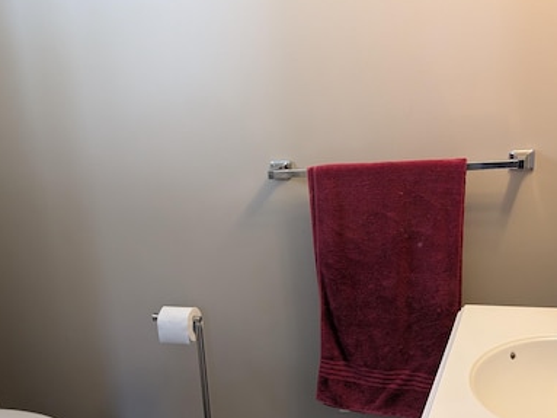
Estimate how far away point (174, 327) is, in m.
1.994
